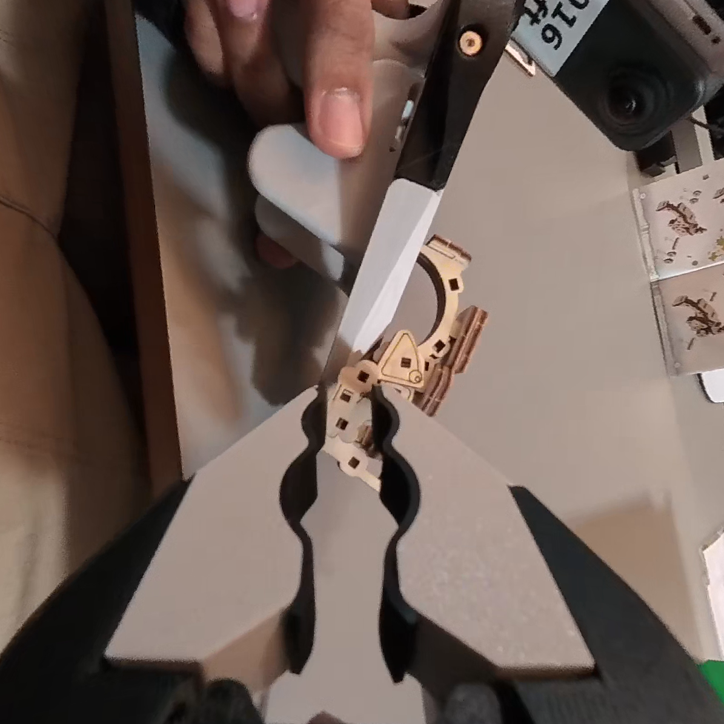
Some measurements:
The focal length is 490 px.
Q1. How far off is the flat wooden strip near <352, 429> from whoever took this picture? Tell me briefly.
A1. 151 mm.

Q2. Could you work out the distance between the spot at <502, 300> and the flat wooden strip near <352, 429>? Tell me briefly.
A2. I get 179 mm.

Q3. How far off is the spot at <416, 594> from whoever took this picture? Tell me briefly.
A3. Roughly 68 mm.

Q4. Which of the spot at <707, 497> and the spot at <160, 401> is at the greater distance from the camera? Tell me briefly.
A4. Looks like the spot at <707, 497>.

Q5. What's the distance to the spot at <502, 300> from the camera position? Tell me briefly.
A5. Depth: 298 mm.

